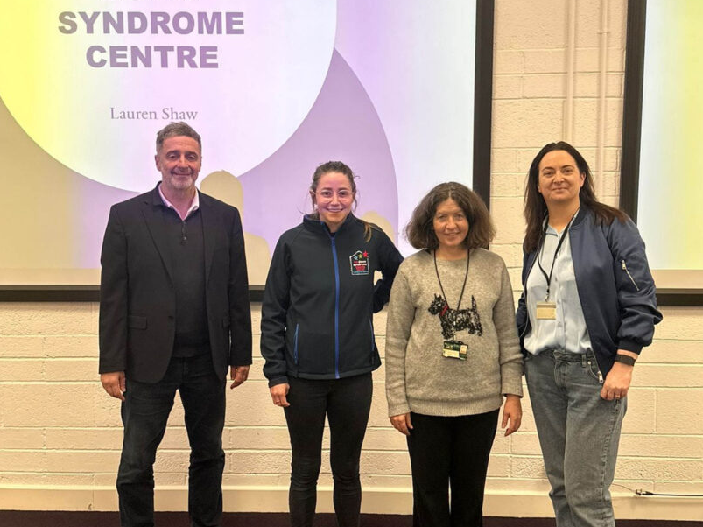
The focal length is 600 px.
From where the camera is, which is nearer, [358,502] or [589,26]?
[358,502]

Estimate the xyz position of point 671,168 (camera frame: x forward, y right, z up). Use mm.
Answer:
(2435, 1304, 386)

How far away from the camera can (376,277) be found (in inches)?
102

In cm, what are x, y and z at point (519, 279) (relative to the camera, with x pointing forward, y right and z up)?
(253, 71, -7)

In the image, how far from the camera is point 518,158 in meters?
2.48

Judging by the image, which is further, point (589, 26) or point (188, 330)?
point (589, 26)

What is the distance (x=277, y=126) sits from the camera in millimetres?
2505

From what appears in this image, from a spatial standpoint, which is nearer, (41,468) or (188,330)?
(188,330)

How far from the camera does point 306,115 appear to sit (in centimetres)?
250

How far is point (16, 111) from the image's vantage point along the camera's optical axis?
2508 mm

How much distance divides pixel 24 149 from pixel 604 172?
2408mm

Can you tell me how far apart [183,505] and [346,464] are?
107 centimetres

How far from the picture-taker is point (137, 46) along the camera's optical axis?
249cm

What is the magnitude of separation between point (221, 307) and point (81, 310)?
0.87m

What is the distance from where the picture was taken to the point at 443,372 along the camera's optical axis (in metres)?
1.82

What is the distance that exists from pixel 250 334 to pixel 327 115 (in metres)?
0.98

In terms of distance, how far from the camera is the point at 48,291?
2548 millimetres

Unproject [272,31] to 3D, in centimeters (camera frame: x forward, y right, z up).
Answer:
(248, -32, 95)

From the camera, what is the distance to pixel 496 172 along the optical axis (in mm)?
2493

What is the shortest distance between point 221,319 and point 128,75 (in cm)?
117

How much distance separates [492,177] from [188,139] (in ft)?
4.05
